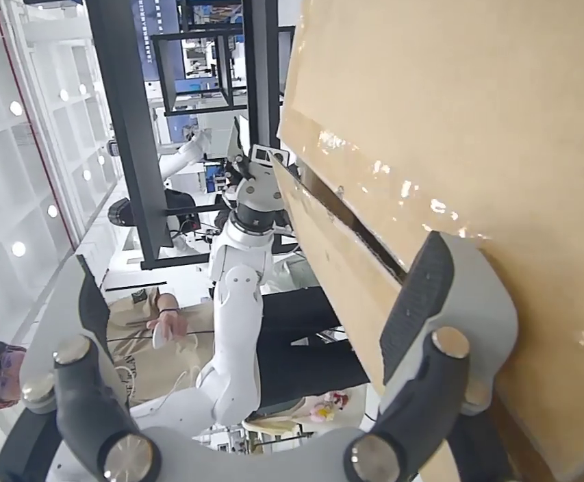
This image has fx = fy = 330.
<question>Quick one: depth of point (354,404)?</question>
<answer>51.5 inches.</answer>
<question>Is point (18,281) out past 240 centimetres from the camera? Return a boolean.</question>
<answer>True</answer>
